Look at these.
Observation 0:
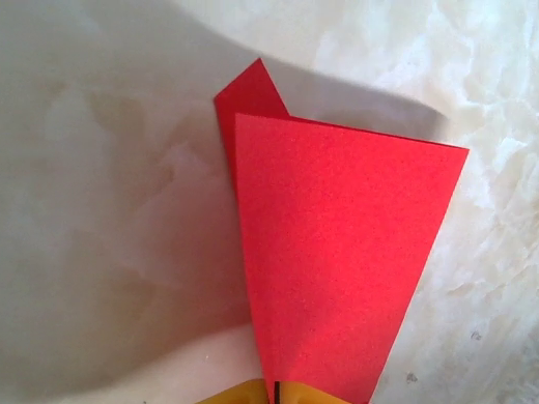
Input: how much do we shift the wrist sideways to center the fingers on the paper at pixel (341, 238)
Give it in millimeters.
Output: 18 right
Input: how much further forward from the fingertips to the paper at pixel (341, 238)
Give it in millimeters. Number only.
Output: 31
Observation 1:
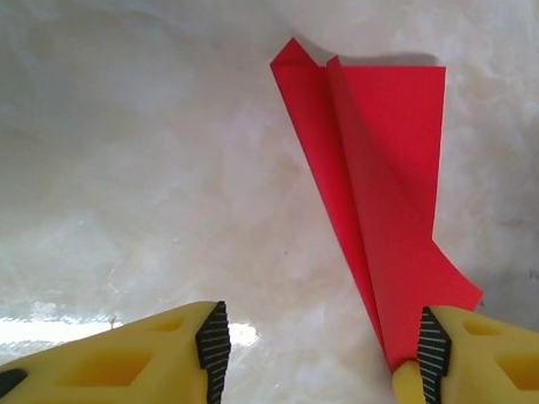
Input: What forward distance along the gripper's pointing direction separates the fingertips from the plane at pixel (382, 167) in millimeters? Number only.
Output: 102
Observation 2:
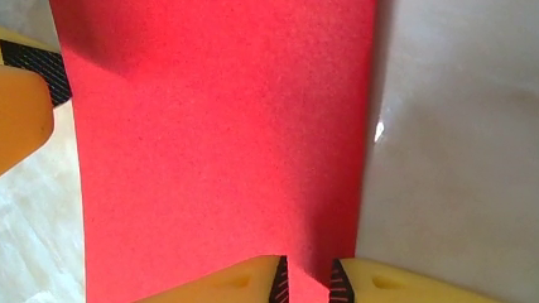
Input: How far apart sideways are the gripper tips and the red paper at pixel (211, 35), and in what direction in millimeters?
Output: 20 left
